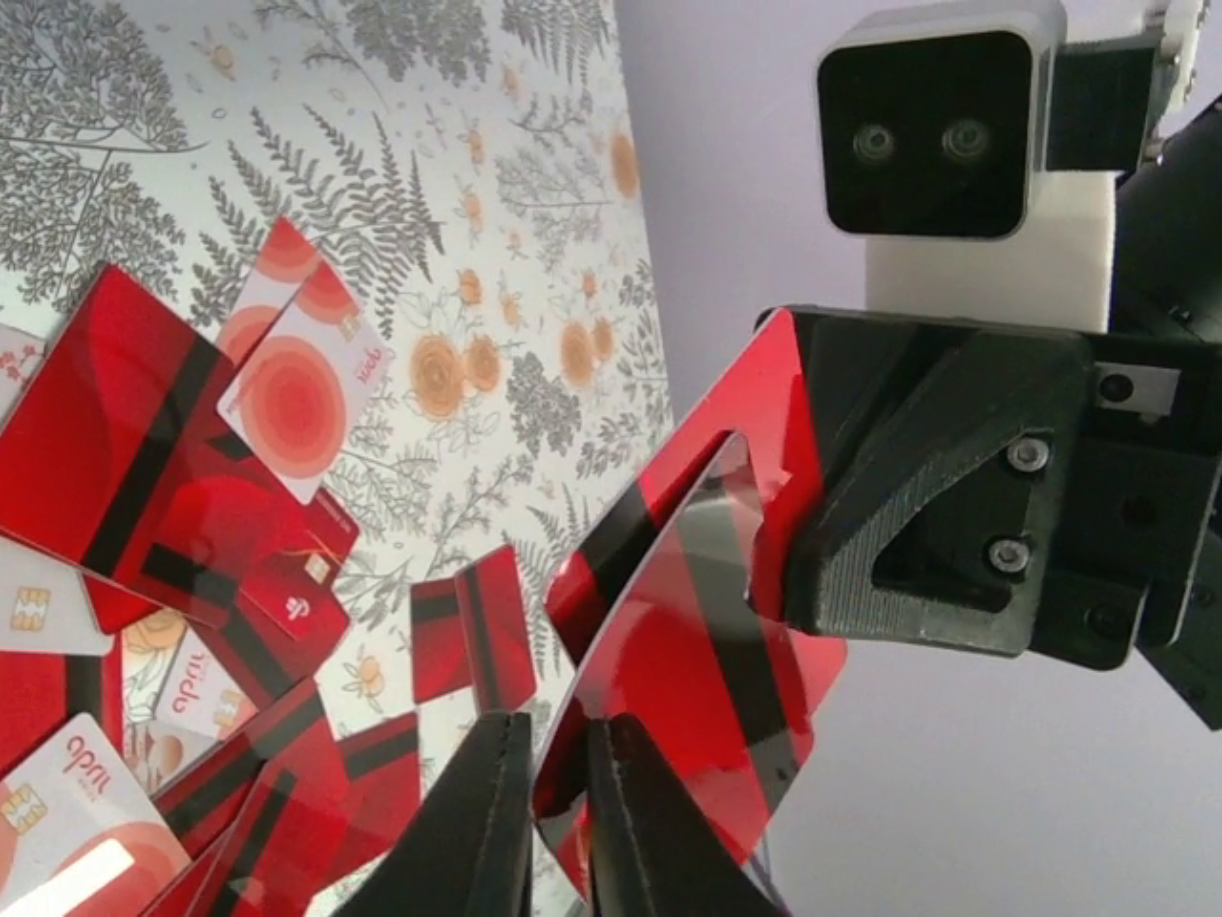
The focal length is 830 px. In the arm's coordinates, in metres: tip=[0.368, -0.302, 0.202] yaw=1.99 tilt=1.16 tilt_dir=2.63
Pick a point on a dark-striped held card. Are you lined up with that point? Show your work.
Dark-striped held card: pixel (690, 652)
Where the gripper would land if lowered vertically: (561, 755)
Error right in the image ≈ 0.024 m
Error up in the image ≈ 0.010 m
Image right, in the arm's axes = (cos(yaw), sin(yaw)) = (cos(1.99), sin(1.99)) = (-0.407, 0.913)
Image up, in the arm's axes = (-sin(yaw), cos(yaw)) = (-0.913, -0.407)
Move = error right × image right + error up × image up = 0.024 × (-0.407, 0.913) + 0.010 × (-0.913, -0.407) = (-0.019, 0.018) m
Goal = tip + move = (0.368, -0.302) + (-0.019, 0.018) = (0.349, -0.284) m
Length of the move = √((-0.019)² + 0.018²) = 0.026 m
Lined up (within 0.02 m)? 0.026 ≥ 0.02, so no
